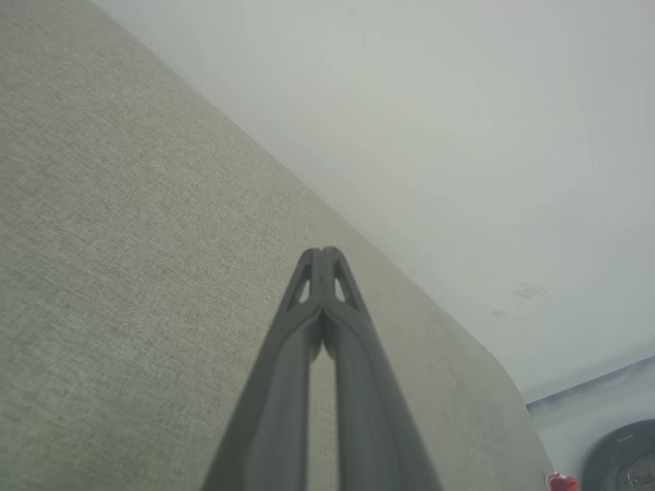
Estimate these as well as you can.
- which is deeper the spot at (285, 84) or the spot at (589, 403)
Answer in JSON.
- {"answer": "spot at (589, 403)"}
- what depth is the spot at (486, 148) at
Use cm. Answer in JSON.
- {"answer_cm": 62.2}
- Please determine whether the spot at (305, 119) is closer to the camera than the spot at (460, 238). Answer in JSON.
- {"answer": true}
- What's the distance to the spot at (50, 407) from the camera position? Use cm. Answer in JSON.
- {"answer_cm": 13.9}
